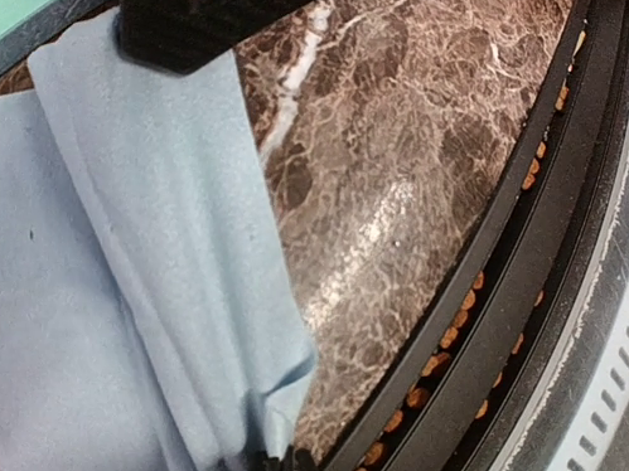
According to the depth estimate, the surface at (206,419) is 8.8 centimeters from the camera.
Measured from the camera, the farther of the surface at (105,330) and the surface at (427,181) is the surface at (427,181).
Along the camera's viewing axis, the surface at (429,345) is 13.0 centimeters out.
